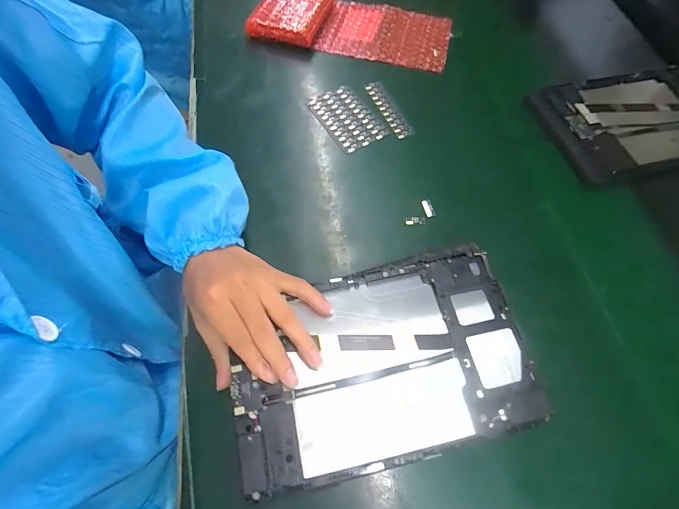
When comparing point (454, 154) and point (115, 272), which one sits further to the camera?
point (454, 154)

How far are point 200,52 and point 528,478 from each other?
603 millimetres

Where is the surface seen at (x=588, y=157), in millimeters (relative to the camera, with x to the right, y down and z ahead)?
(292, -113, 411)

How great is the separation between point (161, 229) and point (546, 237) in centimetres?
37.4

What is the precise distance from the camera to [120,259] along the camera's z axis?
0.285 m

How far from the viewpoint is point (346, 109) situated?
443mm

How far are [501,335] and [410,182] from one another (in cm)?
19.5

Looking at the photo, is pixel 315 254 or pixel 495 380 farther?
pixel 315 254

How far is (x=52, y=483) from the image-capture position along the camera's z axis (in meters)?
0.237

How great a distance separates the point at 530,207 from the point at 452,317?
172 millimetres

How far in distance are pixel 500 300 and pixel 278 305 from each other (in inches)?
7.57

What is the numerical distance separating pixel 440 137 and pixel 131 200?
350 millimetres

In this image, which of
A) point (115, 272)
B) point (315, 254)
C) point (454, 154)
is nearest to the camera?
point (115, 272)

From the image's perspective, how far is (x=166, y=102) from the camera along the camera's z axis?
37.0cm

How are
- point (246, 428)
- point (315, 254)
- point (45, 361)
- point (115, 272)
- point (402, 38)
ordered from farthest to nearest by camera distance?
point (402, 38), point (315, 254), point (115, 272), point (246, 428), point (45, 361)

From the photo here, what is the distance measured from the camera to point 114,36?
31.0 centimetres

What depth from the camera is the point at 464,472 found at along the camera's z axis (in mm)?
282

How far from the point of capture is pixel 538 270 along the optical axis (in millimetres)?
354

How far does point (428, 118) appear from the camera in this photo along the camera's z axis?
0.449 metres

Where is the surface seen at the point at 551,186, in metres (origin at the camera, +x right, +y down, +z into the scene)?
(0.237, -0.077, 0.393)

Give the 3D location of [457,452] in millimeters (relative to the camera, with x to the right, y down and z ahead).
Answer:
(96, 162, 287)

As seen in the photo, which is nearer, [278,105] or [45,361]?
[45,361]

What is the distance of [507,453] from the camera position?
283mm
